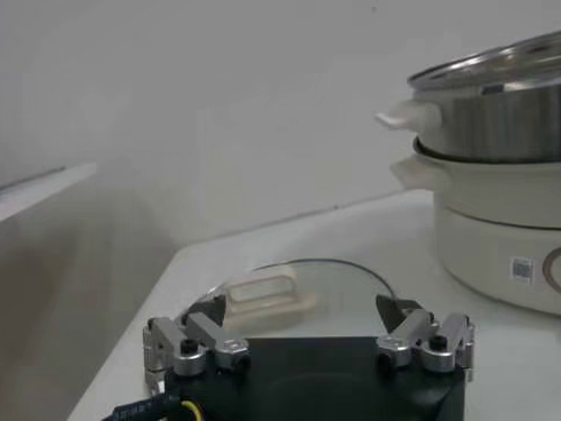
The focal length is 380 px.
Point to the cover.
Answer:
(290,275)

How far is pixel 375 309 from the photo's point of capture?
0.407 meters

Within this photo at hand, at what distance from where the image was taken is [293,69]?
0.644 metres

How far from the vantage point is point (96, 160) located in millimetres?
704

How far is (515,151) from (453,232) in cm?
11.7

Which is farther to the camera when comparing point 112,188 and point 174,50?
point 112,188

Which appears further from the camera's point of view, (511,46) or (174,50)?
(174,50)

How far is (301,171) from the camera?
2.306 ft

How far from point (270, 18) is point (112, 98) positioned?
30.9 cm

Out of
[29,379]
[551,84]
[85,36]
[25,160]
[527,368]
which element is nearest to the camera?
[551,84]

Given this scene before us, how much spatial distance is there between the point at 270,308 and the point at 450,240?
20.3 cm

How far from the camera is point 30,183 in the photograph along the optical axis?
55.9 centimetres

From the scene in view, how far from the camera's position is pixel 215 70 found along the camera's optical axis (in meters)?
0.647

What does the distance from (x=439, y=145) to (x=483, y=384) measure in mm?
204

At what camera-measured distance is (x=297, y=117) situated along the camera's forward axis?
67.1cm

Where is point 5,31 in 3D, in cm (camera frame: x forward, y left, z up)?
(63.5, 46.7, 30.3)

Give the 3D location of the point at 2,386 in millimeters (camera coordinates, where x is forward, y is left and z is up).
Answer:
(884, 662, -417)

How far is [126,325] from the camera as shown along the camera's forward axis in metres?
0.821
